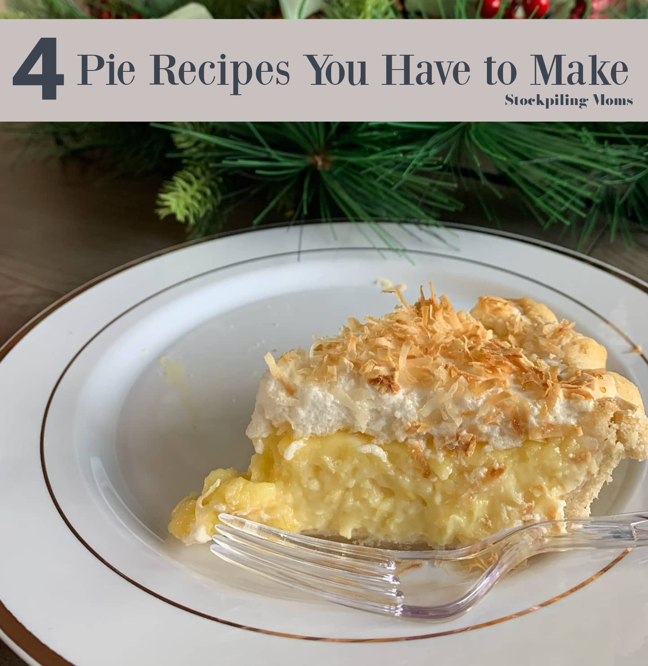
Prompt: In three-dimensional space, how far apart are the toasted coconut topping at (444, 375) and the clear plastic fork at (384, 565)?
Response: about 4.6 cm

